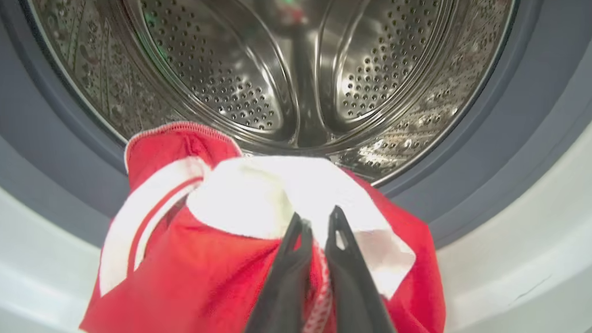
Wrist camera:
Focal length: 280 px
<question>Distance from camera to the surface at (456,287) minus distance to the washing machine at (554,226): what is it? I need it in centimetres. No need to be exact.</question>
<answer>~4 cm</answer>
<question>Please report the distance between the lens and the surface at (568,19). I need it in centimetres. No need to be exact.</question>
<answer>~11 cm</answer>
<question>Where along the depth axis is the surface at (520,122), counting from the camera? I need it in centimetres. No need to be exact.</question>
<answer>~13 cm</answer>
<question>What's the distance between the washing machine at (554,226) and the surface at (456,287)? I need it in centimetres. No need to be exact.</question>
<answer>~8 cm</answer>
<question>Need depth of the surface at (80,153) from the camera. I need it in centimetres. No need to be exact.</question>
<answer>~19 cm</answer>
